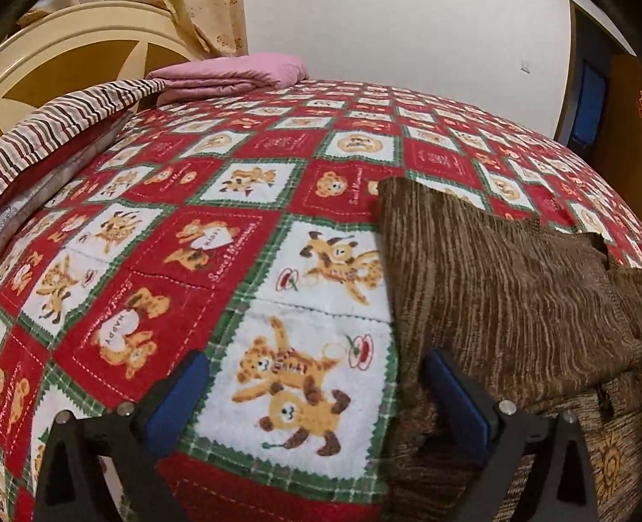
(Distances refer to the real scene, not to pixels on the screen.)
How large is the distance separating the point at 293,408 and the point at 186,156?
29.3cm

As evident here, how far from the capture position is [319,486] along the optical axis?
65mm

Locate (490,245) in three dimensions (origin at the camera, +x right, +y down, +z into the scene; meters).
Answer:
(0.113, -0.012, 0.148)

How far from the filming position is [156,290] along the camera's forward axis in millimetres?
125

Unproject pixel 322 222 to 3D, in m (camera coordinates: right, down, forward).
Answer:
(0.001, -0.025, 0.171)

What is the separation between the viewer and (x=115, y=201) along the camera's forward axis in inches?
7.84

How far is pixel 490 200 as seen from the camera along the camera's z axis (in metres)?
0.22

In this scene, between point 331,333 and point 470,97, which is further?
point 470,97

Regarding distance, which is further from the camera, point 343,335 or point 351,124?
point 351,124

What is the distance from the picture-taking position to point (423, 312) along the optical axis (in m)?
0.11

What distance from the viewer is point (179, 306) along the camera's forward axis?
0.12 m

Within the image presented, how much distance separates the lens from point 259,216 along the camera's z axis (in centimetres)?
17.8

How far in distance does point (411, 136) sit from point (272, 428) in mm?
353

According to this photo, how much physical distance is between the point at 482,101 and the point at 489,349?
1.89 metres

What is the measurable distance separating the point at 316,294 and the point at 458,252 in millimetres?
84

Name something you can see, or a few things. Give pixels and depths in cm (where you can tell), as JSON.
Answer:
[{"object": "brown-and-cream striped cover", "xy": [56, 128]}, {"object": "brown ribbed knitted garment", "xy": [493, 286], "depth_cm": 11.9}, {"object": "folded pink cloth", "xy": [236, 74], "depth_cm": 58.3}, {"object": "bed", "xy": [279, 128], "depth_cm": 32.3}]

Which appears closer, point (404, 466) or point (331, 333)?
point (404, 466)

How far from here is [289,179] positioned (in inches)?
8.55
